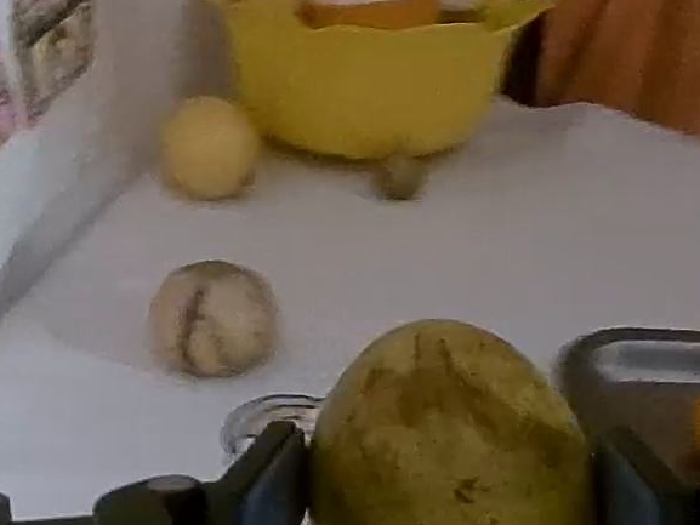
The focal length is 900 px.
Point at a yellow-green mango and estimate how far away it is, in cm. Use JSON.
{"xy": [455, 497], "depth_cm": 13.3}
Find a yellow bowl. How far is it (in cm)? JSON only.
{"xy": [370, 85], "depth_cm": 50.0}
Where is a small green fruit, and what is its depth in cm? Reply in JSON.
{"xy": [403, 176], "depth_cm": 50.9}
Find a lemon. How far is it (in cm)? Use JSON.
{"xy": [209, 146], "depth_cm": 47.1}
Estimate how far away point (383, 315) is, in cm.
40.4
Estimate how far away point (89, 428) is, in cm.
30.7
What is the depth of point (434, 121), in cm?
53.5
